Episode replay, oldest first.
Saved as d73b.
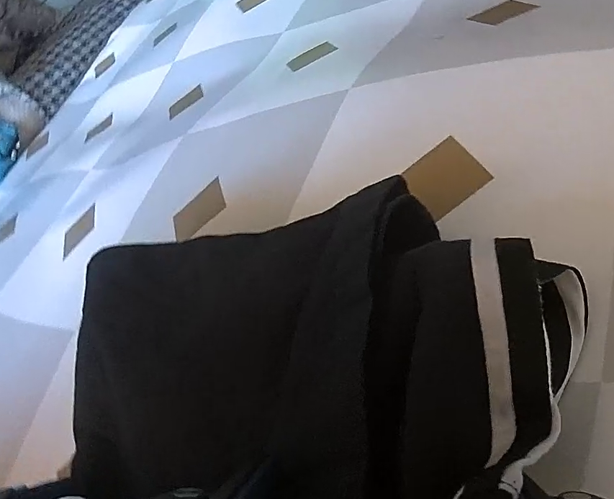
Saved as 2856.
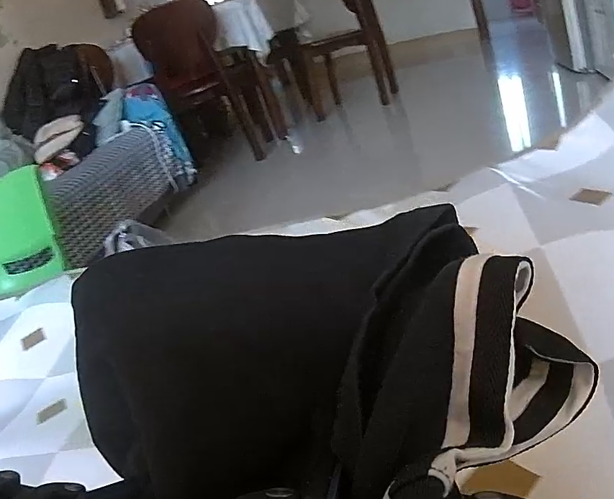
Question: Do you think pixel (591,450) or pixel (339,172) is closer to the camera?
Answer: That would be pixel (591,450).

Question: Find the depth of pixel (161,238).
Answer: I'd estimate 1106 mm.

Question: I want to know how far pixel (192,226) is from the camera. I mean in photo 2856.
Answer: Looks like 1935 mm.

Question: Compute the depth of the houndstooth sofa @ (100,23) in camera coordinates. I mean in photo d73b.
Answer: Depth: 896 mm.

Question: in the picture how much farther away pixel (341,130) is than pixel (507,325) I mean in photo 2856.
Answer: Depth difference is 2424 mm.

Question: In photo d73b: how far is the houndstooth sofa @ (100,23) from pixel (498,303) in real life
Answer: Close to 998 mm.

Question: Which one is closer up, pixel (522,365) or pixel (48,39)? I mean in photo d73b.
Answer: The nearer one is pixel (522,365).

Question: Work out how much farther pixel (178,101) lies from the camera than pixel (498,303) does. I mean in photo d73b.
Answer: Looks like 460 mm.

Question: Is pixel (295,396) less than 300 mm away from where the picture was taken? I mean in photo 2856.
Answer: yes

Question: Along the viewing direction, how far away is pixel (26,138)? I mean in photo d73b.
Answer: I'd say 779 mm.

